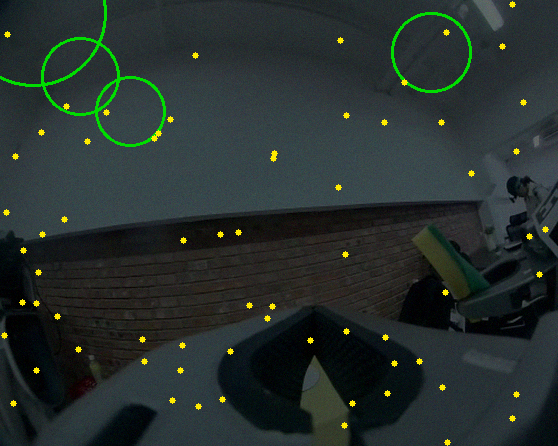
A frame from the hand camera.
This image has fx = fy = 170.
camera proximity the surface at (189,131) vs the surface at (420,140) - The surface at (189,131)
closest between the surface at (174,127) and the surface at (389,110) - The surface at (174,127)
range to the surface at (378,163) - 1.086 metres
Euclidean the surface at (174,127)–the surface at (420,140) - 2.187 metres
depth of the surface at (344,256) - 1.015 metres
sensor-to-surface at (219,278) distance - 0.874 metres
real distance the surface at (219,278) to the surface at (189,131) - 0.862 metres
